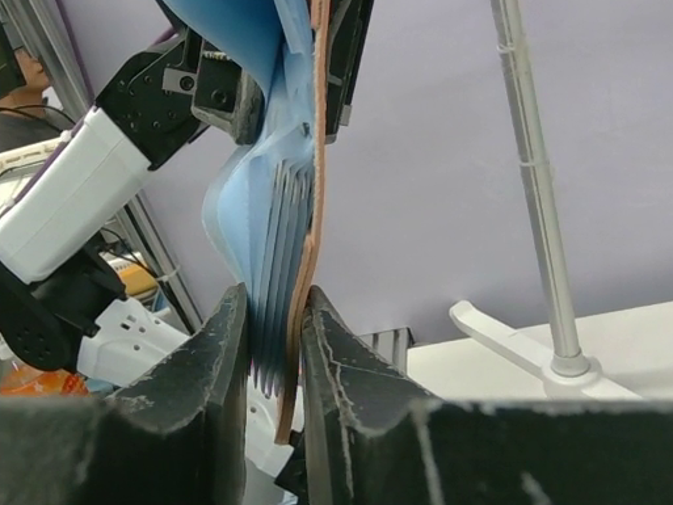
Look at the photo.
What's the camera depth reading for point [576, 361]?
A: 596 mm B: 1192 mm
A
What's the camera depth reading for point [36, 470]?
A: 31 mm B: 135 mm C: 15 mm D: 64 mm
A
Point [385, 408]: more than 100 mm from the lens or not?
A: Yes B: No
B
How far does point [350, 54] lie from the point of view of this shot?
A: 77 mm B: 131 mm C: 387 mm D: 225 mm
D
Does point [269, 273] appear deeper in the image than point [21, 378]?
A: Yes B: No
B
